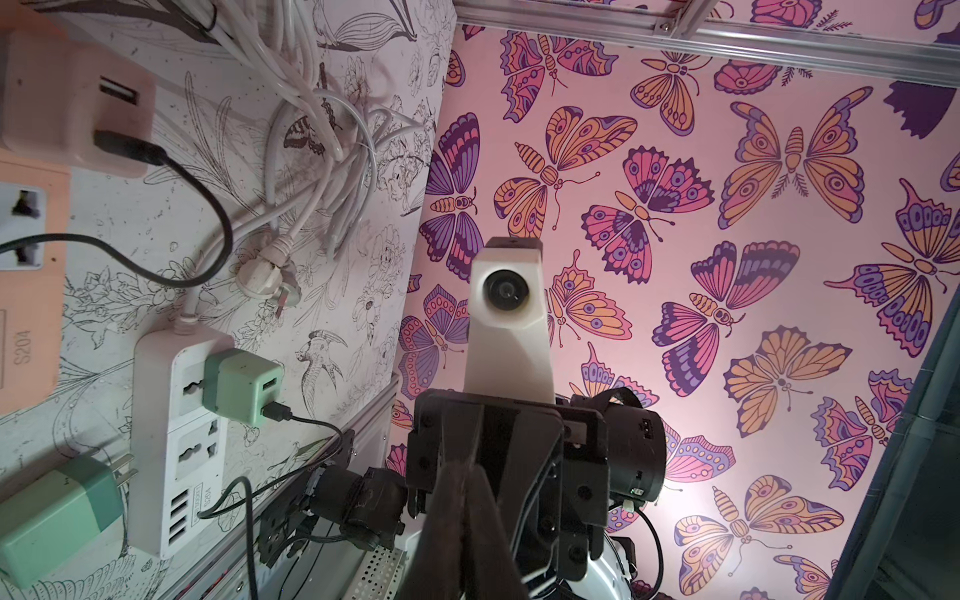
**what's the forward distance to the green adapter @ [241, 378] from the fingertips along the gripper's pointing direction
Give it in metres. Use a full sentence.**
To be level with the green adapter @ [241, 378], the gripper must still advance 0.123 meters.

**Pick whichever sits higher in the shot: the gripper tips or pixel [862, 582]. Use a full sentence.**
The gripper tips are higher in the shot.

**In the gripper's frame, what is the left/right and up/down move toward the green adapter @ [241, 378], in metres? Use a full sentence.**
To center the green adapter @ [241, 378] on the tool axis, the gripper moves 0.155 meters to the left and 0.068 meters down.

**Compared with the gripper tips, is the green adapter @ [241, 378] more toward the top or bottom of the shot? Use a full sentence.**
The green adapter @ [241, 378] is nearer the top of the shot than the gripper tips.

